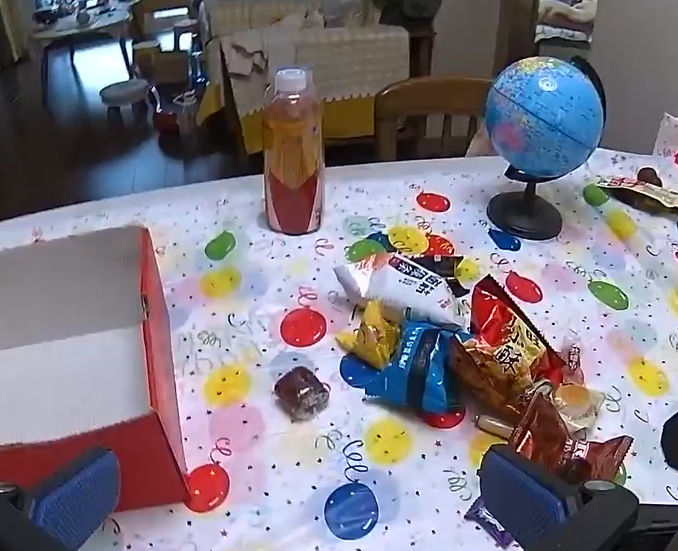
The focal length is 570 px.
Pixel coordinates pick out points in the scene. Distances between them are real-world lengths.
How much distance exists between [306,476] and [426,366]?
0.407 ft

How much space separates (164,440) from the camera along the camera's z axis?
32.9 cm

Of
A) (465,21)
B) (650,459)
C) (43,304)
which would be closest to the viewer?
(650,459)

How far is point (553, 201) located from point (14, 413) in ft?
2.246

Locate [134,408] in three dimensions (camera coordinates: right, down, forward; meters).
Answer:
(-0.170, 0.110, 0.444)

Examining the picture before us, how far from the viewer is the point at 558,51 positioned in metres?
3.198

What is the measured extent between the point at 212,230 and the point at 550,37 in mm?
3244

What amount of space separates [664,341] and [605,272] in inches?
4.66

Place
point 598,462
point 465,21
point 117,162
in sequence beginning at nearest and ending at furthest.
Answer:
point 598,462
point 465,21
point 117,162

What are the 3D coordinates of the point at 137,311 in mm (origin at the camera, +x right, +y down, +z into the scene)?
(-191, 32, 513)

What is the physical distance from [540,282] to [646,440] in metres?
0.218

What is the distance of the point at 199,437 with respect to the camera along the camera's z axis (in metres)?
0.426

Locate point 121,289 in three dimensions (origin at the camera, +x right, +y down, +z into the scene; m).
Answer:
(-0.200, 0.011, 0.496)

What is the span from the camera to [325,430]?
43.5 centimetres

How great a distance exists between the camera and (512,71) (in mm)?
578

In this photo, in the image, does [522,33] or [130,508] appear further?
[522,33]

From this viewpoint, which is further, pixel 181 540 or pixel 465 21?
pixel 465 21

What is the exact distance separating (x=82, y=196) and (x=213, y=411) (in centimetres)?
205.7

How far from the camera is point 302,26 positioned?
6.995 ft

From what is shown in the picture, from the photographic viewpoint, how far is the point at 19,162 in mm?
2505

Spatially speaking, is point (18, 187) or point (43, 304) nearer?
point (43, 304)

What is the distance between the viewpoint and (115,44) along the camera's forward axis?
398.7cm

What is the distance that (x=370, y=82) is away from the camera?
210.5 cm
